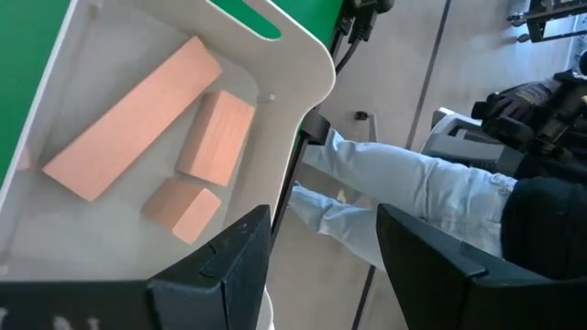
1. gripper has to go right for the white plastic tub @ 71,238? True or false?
false
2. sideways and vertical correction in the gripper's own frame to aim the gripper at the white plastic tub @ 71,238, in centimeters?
Shift 13.9 cm to the left and 4.1 cm down.
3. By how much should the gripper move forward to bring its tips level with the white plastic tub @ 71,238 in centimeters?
I'd say 4.8 cm.
